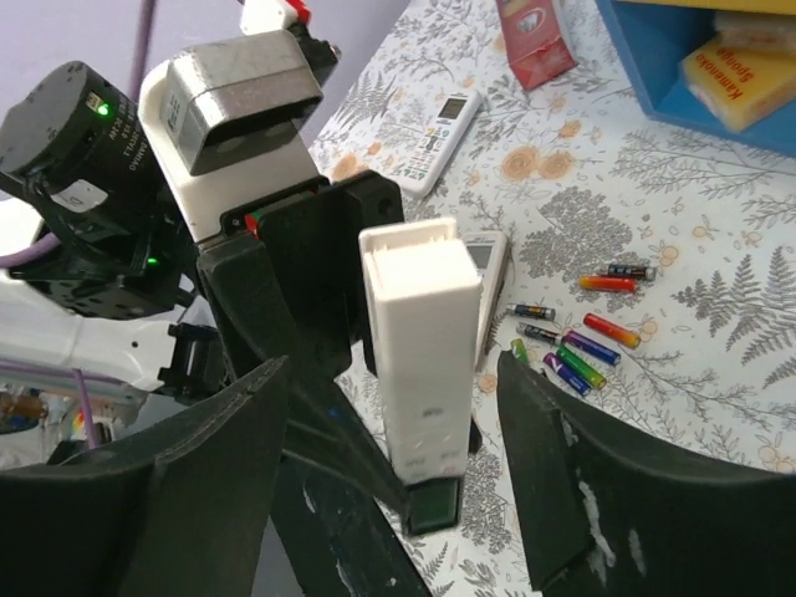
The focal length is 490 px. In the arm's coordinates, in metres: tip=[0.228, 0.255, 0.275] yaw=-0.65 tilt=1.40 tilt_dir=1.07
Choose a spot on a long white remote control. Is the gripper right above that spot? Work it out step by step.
Long white remote control: pixel (418, 174)
Spot straight below the gripper: (393, 366)
Error right in the image: about -0.157 m (measured in the arm's xy plane; from this camera angle, the point appears right of the landing spot)
Error up in the image: about 0.324 m
Image right, in the arm's axes = (cos(yaw), sin(yaw)) = (cos(-0.65), sin(-0.65)) = (0.796, -0.605)
Image up, in the arm's axes = (-sin(yaw), cos(yaw)) = (0.605, 0.796)
Move = error right * image right + error up * image up = -0.157 * (0.796, -0.605) + 0.324 * (0.605, 0.796) = (0.071, 0.353) m
Goal = tip + move = (0.228, 0.255) + (0.071, 0.353) = (0.299, 0.608) m
Distance to move = sqrt(0.071^2 + 0.353^2) = 0.360 m
Lined up (within 0.02 m)? 0.360 >= 0.02, so no
